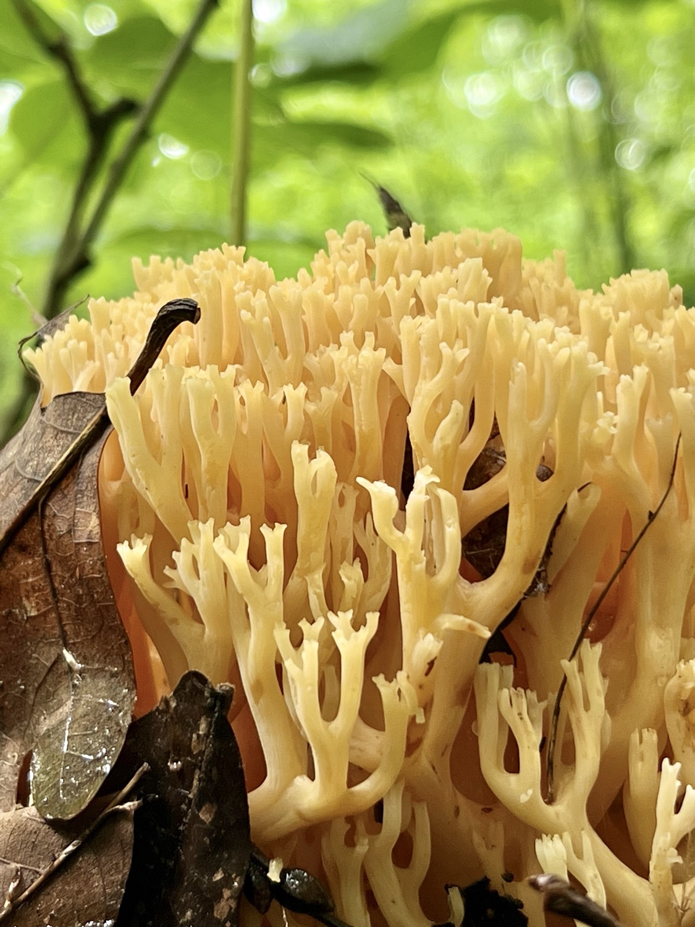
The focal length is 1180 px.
Is the surface at (435, 710) or the green leaf near (309, 139) the nearer one?
Answer: the surface at (435, 710)
Where along the depth axis is the surface at (24, 486), counting from the camera?
Answer: roughly 0.367 metres
How much is the distance from the surface at (188, 709) to the green leaf near (309, 139)?
Answer: roughly 0.364 metres
From the camera, how far is the surface at (297, 426)?
Answer: roughly 0.355 metres
